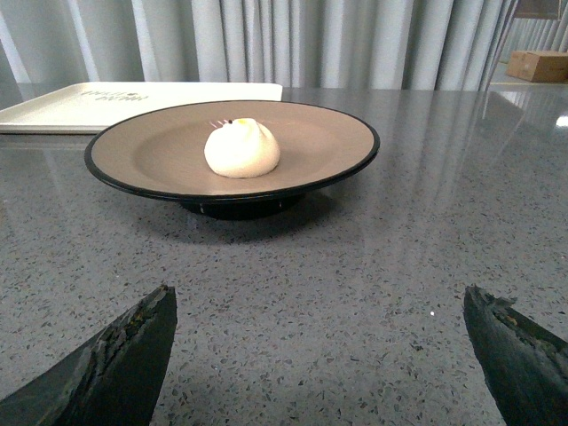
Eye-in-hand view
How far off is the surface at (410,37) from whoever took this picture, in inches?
25.8 in

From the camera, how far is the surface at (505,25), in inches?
24.1 in

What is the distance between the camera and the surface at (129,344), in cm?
7.5 cm

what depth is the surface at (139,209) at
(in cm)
28.2 cm

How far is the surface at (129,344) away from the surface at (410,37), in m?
0.736 m

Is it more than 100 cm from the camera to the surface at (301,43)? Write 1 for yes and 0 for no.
0

